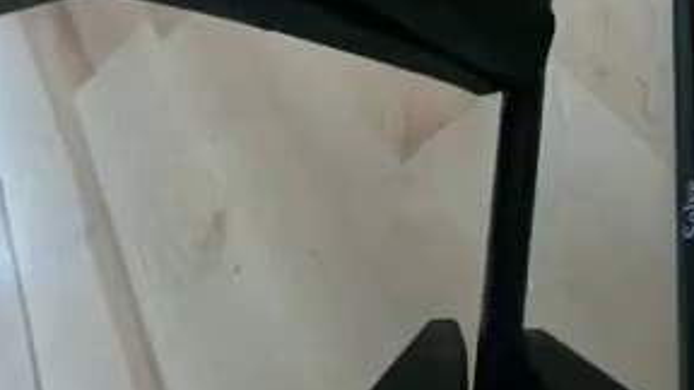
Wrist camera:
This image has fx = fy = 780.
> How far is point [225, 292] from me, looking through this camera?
21.2 centimetres
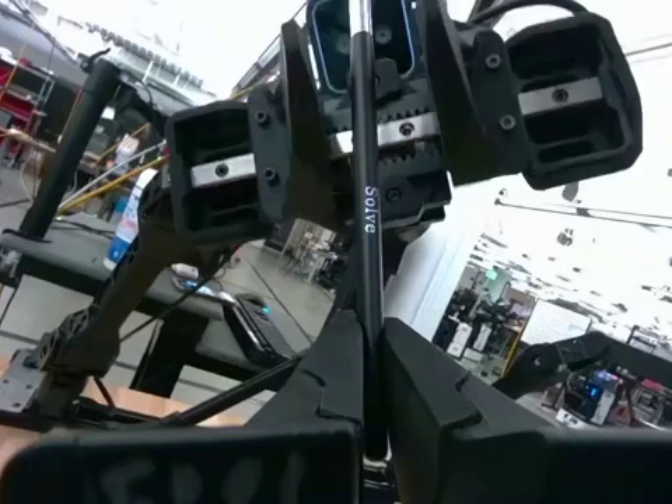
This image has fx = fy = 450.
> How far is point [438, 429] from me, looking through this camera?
6.2 centimetres
